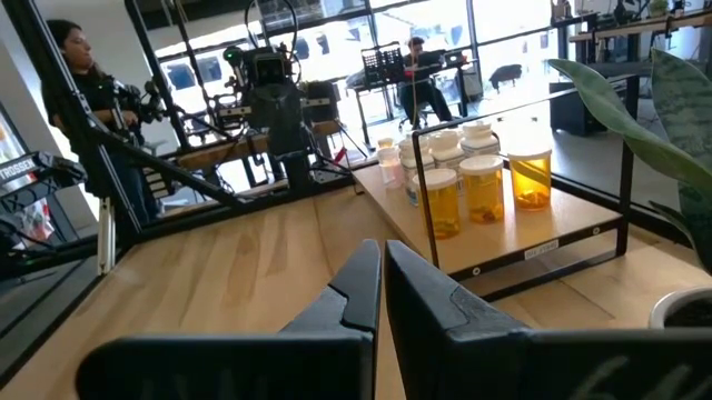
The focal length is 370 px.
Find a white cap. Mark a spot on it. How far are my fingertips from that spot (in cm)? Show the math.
Where the fingertips would meet: at (390, 263), depth ≈ 10.9 cm
White cap: at (481, 165), depth ≈ 36.9 cm
Ahead = object depth - fingertip depth = 36.9 - 10.9 = 26.0 cm
Right of the fingertips ≈ 11.8 cm
Down from the fingertips ≈ -5.6 cm
Straight-line distance = √(ahead² + right² + down²) = √(26.0² + 11.8² + (-5.6)²) = 29.1 cm
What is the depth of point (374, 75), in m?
3.271
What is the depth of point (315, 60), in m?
3.608
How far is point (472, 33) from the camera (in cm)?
358.1
